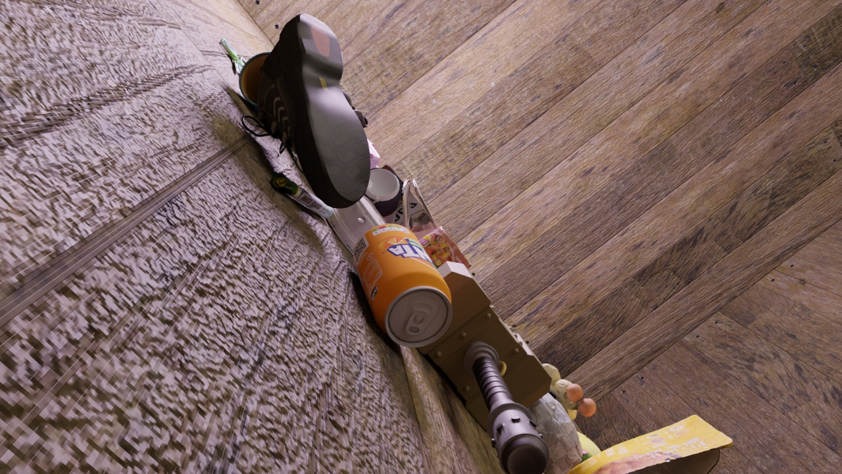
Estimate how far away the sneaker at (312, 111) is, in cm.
71.8
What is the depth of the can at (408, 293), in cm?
63.3
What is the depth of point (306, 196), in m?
0.672
